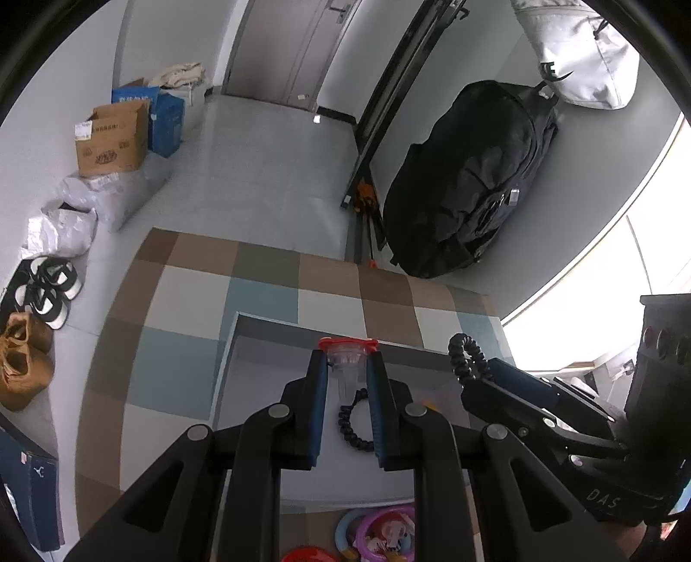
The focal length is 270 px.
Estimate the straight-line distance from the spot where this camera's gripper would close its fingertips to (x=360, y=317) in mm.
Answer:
125

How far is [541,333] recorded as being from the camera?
0.507 metres

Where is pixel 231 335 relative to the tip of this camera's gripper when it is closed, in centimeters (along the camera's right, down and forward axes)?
(-5.9, -1.4, 0.0)

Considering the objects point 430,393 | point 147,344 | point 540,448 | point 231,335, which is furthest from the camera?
point 430,393

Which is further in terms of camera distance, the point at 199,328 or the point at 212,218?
the point at 212,218

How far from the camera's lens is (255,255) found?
0.248 m

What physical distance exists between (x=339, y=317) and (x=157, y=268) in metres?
0.176

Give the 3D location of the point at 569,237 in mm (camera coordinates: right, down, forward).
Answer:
(365, -93, 309)

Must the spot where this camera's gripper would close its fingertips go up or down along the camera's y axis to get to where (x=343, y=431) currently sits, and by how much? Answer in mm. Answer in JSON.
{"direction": "down", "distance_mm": 63}

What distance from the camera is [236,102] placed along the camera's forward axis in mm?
1600

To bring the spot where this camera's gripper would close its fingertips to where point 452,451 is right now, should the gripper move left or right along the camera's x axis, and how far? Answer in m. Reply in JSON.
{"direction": "right", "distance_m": 0.029}

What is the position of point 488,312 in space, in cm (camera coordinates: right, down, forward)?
(20.1, 2.5, 33.4)

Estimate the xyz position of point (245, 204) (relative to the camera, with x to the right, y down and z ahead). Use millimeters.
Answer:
(-378, -347, 929)

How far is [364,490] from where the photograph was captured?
15.4 cm

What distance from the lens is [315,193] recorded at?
113.4cm

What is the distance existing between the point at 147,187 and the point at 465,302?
1.020m

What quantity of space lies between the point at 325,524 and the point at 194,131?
5.381 feet

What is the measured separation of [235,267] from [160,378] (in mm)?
121

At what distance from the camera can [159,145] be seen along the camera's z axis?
0.794 meters

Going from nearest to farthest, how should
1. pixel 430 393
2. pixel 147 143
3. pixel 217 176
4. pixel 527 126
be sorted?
pixel 430 393
pixel 527 126
pixel 147 143
pixel 217 176

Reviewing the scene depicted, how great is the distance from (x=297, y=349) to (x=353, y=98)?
241.0 cm

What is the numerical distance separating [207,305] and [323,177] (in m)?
1.210

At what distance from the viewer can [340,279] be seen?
0.893 feet

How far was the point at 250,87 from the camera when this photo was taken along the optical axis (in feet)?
5.438

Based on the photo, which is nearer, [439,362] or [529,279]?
[439,362]

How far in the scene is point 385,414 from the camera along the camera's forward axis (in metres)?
0.077

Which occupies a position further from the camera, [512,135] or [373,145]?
[373,145]
